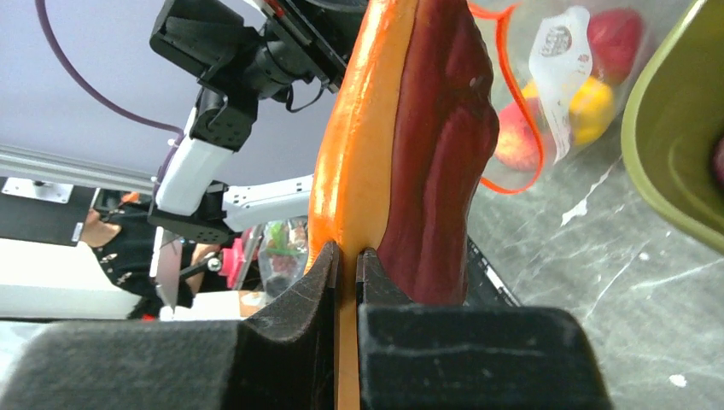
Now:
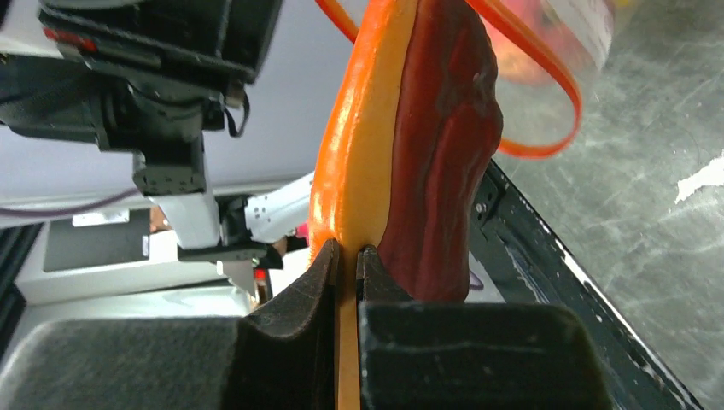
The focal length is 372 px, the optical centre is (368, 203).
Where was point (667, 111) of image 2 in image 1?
[559, 172]
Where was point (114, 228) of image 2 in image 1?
[48, 206]
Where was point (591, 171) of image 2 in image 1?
[512, 208]
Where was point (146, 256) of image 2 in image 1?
[74, 243]
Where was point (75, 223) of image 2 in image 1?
[6, 189]
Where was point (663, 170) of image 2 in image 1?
[555, 207]
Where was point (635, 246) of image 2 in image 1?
[535, 257]
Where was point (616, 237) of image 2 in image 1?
[523, 252]
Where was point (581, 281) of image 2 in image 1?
[497, 287]
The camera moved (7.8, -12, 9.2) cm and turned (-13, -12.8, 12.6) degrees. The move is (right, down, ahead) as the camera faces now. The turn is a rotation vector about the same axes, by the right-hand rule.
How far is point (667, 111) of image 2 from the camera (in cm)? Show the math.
In image 1: (559, 172)
Lens distortion: small
Corrected for the turn = (559, 172) rotated by (13, 12.8, -12.6) degrees = (672, 9)
Disparity in y = 9 - 111 = -102 px
Pixels from centre = 9 - 203 = -194 px
Depth = (focal length * move down - pixels from centre * move ahead) / disparity = (372 * (-12) - (-194) * 9.2) / (-102) = (-4464 - (-1784.8)) / (-102) = -2679.2 / (-102) = 26.3 cm
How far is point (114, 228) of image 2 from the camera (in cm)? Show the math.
In image 1: (48, 206)
Lens distortion: small
Corrected for the turn = (48, 206) rotated by (13, 12.8, -12.6) degrees = (168, 179)
Disparity in x = 168 - 114 = 54 px
Pixels from centre = 168 - 368 = -200 px
Depth = (focal length * move right - pixels from centre * move ahead) / disparity = (372 * 7.8 - (-200) * 9.2) / 54 = (2901.6 - (-1840)) / 54 = 4741.6 / 54 = 87.8 cm
